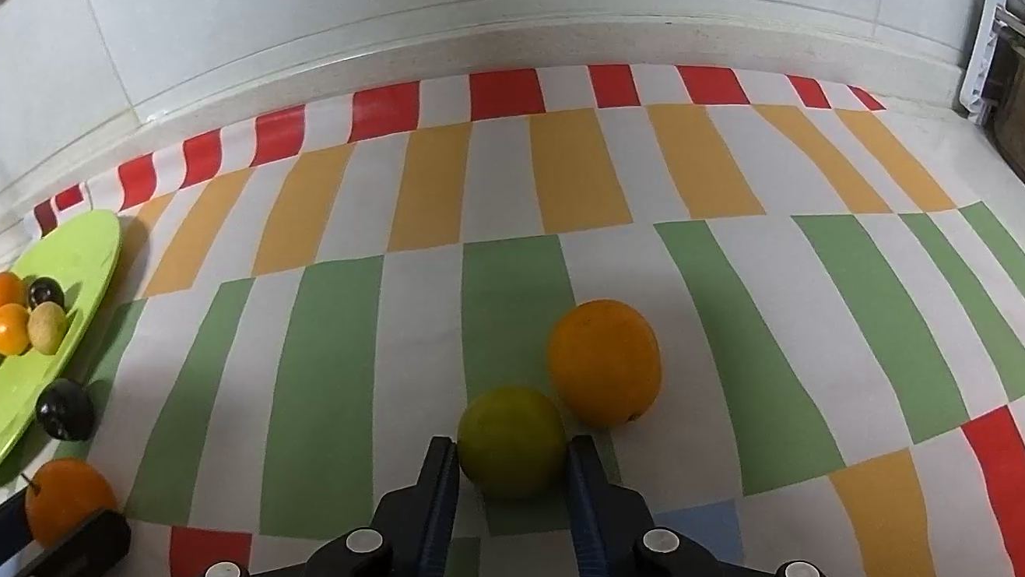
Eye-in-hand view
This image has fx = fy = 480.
Input: The orange at 605,367 — how wide is it in reality (centimeters)? Tell me briefly.
Output: The physical width of the orange at 605,367 comes out to 2.9 centimetres.
Input: Depth estimate for the green fruit at 510,438, please. I need it in centimeters. Tell me briefly.
Output: The camera is separated from the green fruit at 510,438 by 11.0 centimetres.
Input: How wide is the green fruit at 510,438 where the fingers would close on it (centimeters)? Tell me briefly.
Output: The width of the green fruit at 510,438 is 2.6 centimetres.
Input: If I'm looking through this camera, how far away is the orange at 605,367 (centimeters)? Tell me briefly.
Output: The range from the camera to the orange at 605,367 is 12.0 centimetres.
